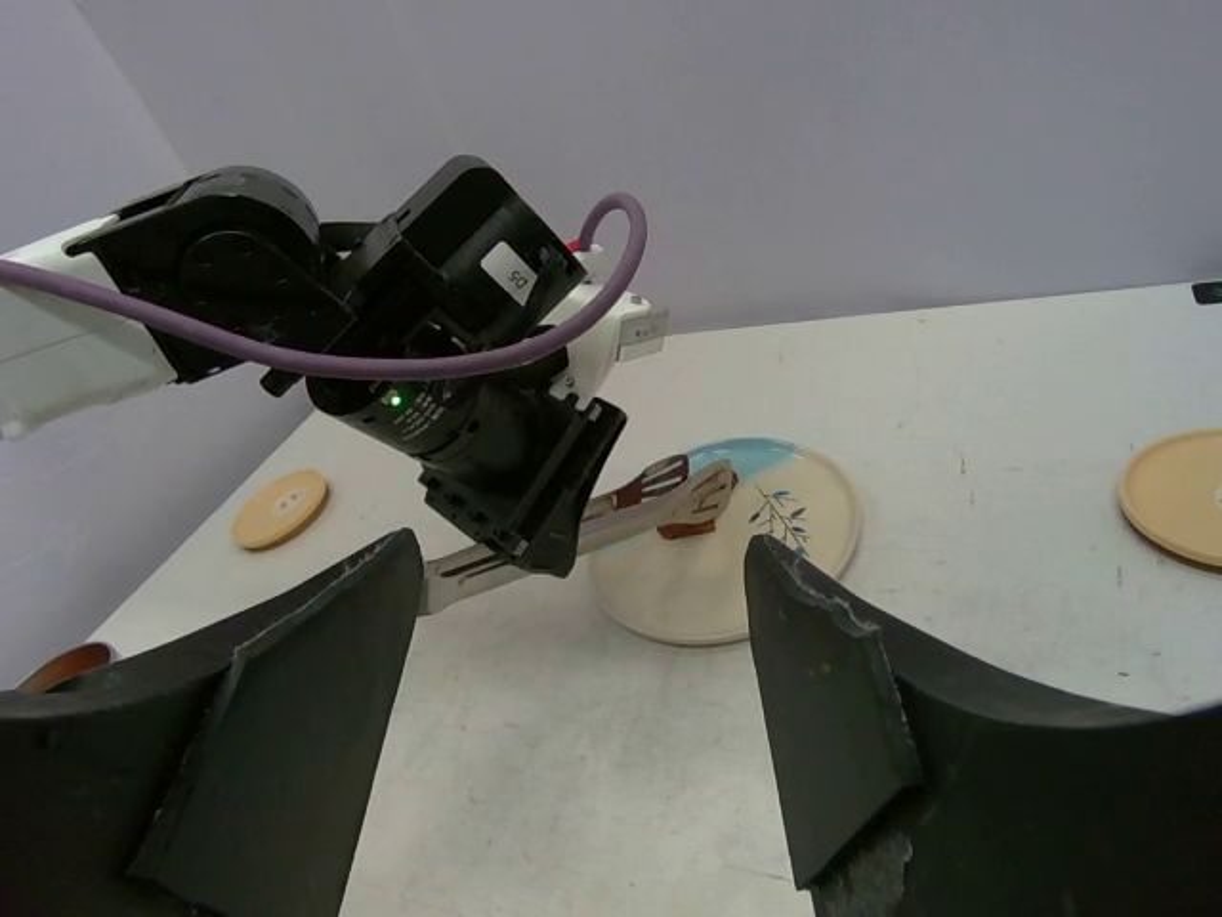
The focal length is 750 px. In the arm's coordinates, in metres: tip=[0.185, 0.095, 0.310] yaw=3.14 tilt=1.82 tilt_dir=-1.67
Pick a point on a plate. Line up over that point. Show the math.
Plate: at (673, 591)
Where the gripper would land: below the picture
Error right in the picture ≈ -0.052 m
Error up in the picture ≈ 0.277 m
Picture right, in the arm's axes = (cos(yaw), sin(yaw)) = (cos(3.14), sin(3.14)) = (-1.000, 0.002)
Picture up, in the arm's axes = (-sin(yaw), cos(yaw)) = (-0.002, -1.000)
Move = error right * picture right + error up * picture up = -0.052 * (-1.000, 0.002) + 0.277 * (-0.002, -1.000) = (0.051, -0.277) m
Target = tip + move = (0.185, 0.095) + (0.051, -0.277) = (0.236, -0.182) m
Length of the move = sqrt(0.051^2 + (-0.277)^2) = 0.282 m
Lined up before the move (within 0.02 m)? 0.282 >= 0.02, so no
